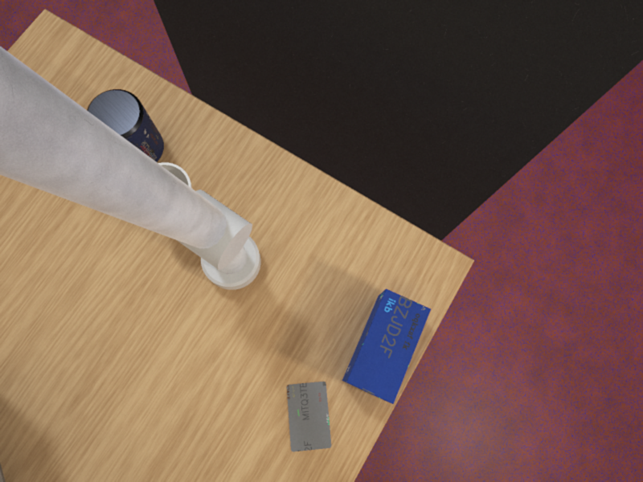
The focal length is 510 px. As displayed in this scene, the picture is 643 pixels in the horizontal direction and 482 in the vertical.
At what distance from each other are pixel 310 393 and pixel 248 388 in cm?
8.4

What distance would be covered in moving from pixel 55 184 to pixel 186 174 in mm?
410

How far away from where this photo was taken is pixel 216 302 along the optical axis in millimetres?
712

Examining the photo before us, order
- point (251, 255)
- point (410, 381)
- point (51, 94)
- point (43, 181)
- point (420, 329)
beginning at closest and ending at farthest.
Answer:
point (51, 94) → point (43, 181) → point (420, 329) → point (251, 255) → point (410, 381)

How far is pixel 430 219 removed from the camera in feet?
4.172

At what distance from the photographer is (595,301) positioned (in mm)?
1377

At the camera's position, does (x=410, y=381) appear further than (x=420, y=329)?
Yes

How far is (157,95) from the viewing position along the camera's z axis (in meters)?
0.786

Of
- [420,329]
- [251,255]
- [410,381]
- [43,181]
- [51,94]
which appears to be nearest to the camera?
[51,94]

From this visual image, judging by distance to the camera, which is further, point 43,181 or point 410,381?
point 410,381

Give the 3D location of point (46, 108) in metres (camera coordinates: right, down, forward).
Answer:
(-0.113, -0.054, 0.208)

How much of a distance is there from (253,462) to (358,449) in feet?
0.456

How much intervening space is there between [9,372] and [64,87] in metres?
0.429

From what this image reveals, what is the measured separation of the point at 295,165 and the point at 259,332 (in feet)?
0.831

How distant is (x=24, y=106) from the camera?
19.5 cm

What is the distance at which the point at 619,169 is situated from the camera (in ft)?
4.836

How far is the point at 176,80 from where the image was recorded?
1.490 m

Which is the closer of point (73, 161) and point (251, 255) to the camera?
point (73, 161)

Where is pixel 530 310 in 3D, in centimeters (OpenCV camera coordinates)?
(56.3, 18.8, 136.4)

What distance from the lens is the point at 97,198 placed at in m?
0.281

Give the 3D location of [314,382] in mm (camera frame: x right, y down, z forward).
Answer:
(-9, 194, 690)

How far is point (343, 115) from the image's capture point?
1.043 m

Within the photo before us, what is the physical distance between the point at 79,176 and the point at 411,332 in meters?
0.479
